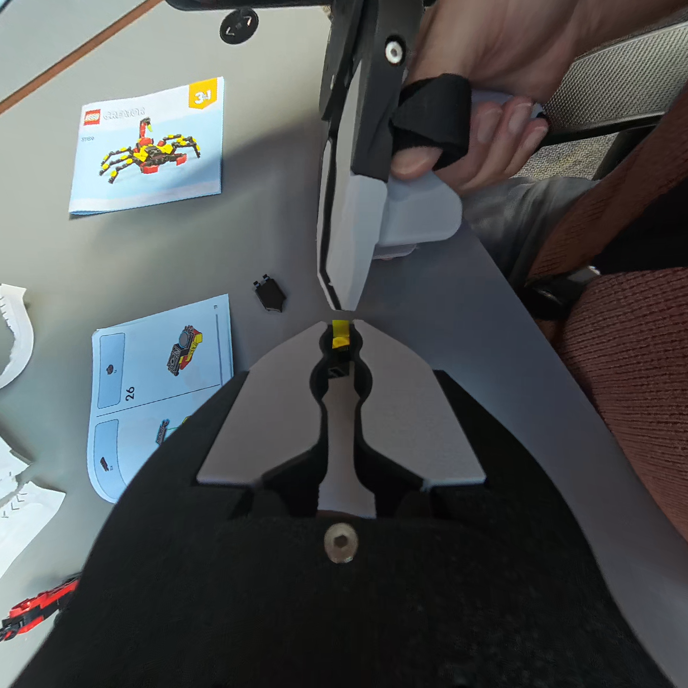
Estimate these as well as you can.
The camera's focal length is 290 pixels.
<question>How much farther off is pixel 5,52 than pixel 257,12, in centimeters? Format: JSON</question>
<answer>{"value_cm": 4.5}</answer>
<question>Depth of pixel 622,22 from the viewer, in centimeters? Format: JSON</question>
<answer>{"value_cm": 13.2}</answer>
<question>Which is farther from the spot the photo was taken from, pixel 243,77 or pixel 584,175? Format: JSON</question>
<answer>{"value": "pixel 584,175"}</answer>
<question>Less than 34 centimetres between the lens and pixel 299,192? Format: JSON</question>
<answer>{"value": true}</answer>
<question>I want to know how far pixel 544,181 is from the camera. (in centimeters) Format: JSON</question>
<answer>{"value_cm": 31.4}</answer>
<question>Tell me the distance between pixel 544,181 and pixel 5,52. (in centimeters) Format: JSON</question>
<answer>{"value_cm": 56.5}</answer>
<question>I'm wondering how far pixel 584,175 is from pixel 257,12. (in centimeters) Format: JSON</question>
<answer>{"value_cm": 109.8}</answer>
